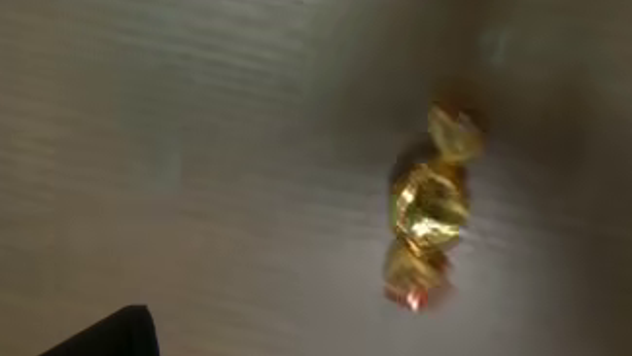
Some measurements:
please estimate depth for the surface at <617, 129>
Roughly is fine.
0.17 m
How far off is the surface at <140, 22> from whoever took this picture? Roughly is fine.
0.18 m
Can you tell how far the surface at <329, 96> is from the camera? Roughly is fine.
0.18 m
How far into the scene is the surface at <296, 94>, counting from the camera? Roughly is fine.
0.18 m
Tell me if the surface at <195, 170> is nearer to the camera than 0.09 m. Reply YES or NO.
NO
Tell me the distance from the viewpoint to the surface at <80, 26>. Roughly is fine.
0.19 m
